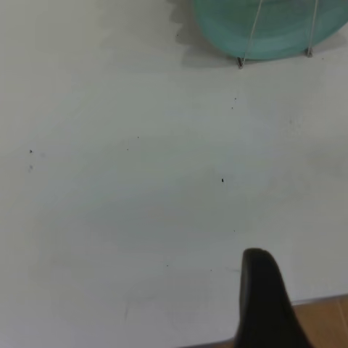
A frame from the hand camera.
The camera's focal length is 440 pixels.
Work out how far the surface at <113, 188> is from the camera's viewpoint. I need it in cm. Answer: Around 47.7 cm
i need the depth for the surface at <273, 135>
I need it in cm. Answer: Around 49.5 cm
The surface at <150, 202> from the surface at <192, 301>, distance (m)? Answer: Around 0.110 m
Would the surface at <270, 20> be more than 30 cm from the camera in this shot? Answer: Yep
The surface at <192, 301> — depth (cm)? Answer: Around 41.6 cm
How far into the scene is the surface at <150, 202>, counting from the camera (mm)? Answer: Around 466 mm
